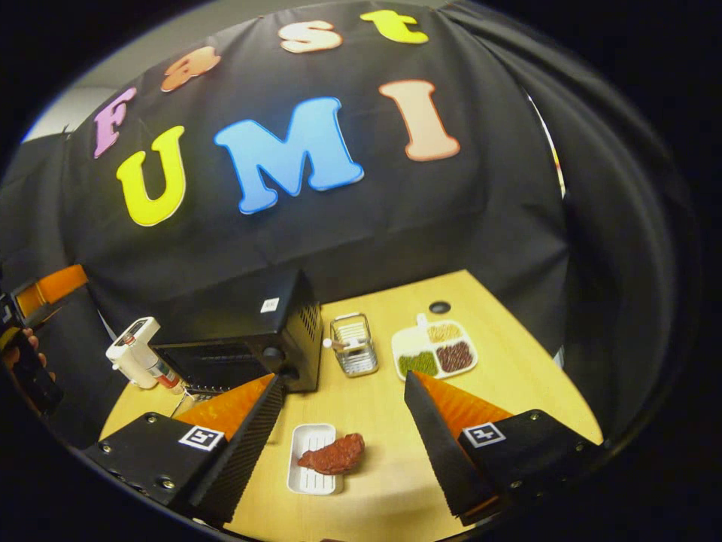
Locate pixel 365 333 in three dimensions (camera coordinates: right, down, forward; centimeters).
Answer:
(1.1, 14.1, 46.9)

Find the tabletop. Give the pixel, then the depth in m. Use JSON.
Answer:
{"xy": [511, 376], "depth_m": 0.320}

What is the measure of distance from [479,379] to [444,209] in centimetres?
48.7

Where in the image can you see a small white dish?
(307, 476)

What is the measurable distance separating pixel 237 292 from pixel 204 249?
23.1 cm

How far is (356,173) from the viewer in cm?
57.0

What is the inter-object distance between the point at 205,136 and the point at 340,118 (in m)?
0.370

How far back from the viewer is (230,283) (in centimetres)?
56.6

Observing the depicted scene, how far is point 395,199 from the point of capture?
0.604 metres

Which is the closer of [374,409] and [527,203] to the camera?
[374,409]

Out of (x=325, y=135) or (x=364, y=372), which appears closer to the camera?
(x=364, y=372)

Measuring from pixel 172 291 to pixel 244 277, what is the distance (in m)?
0.287

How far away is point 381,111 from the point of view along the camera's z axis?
0.505 metres

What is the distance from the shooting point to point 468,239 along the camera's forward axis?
660 mm

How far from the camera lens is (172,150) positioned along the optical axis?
17.43 inches

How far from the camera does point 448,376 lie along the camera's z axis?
1.214 ft

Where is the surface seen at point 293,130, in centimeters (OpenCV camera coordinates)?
(-16.1, -40.8, 49.9)

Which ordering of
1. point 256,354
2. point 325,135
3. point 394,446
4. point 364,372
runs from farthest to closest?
point 325,135 > point 364,372 > point 256,354 > point 394,446

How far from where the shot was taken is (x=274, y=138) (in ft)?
1.637
